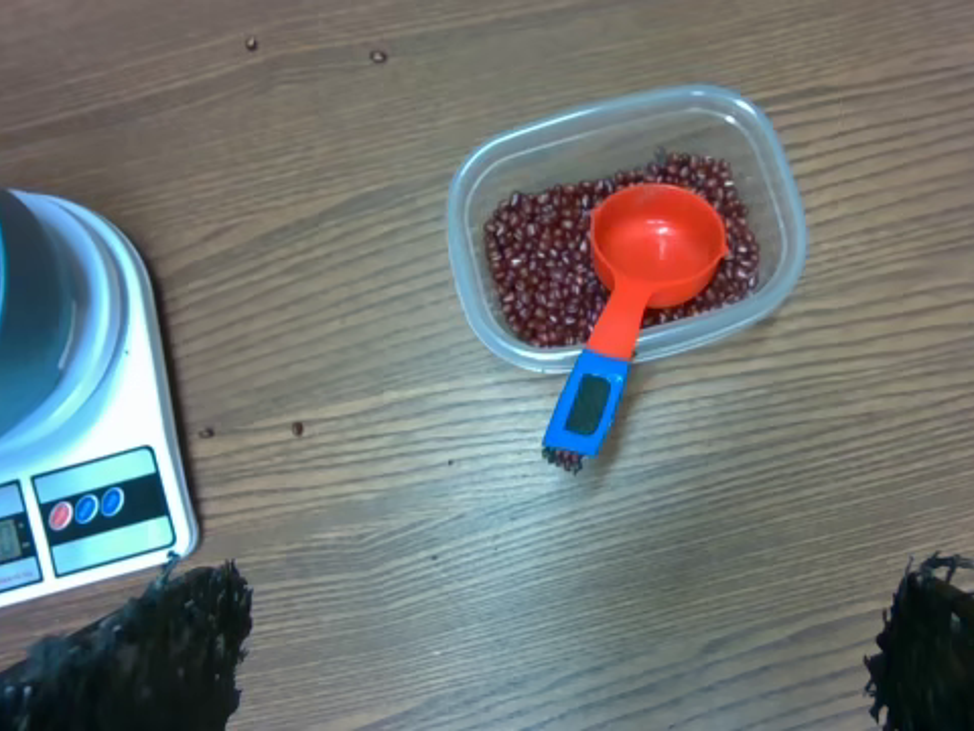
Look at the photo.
**Question:** The bowl at (703, 120) is the target. How far do I shift sideways and vertically to align? (Unit: millimeters) Format: JSON Count right and down as positive.
**Answer:** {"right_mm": 61, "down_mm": -45}

**Question:** Still short of the scale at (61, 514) after the jaws advance 130 millimeters straight ahead? Format: JSON
**Answer:** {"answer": true}

**Question:** State the lateral offset of the orange scoop at (656, 224) with respect to the gripper tips. (Unit: millimeters) Format: JSON Use signs: + is right.
**Answer:** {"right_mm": 41}

**Question:** Looking at the image, is the scale situated on the gripper's left or right? Format: JSON
**Answer:** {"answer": "left"}

**Question:** How far ahead of the fingertips is the orange scoop at (656, 224), measured along the gripper's pointing direction? (Unit: millimeters) Format: JSON
**Answer:** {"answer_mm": 269}

**Question:** Given the gripper's current pointing direction, how far ahead of the fingertips is the bowl at (703, 120)? (Unit: millimeters) Format: JSON
**Answer:** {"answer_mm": 268}

